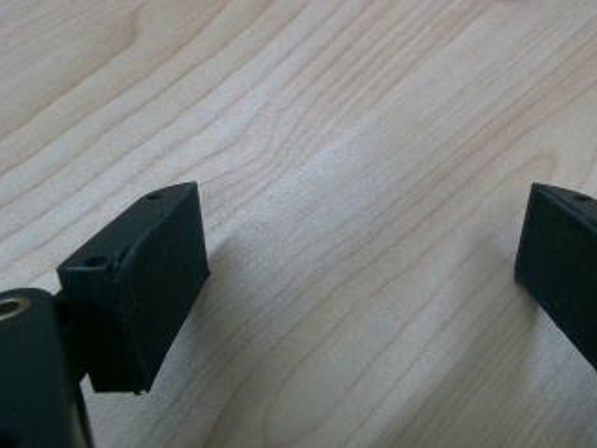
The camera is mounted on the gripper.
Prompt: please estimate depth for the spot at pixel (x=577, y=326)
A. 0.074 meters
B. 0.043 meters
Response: A

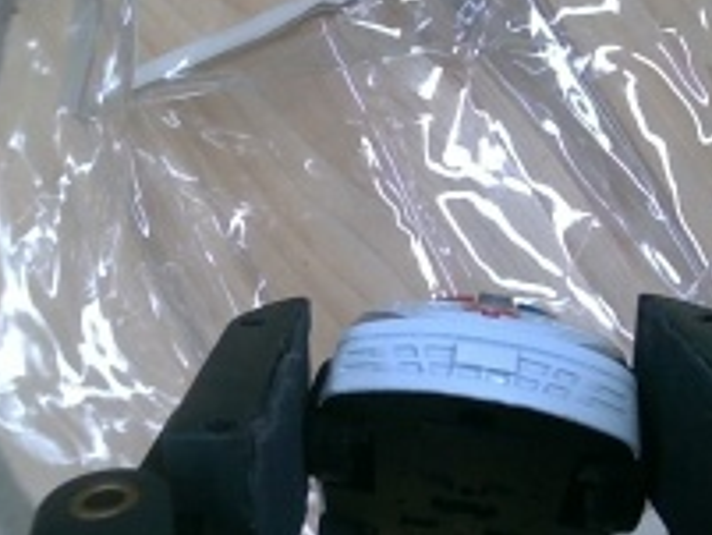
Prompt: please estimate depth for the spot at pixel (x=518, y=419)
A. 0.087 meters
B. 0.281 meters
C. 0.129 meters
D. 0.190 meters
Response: A

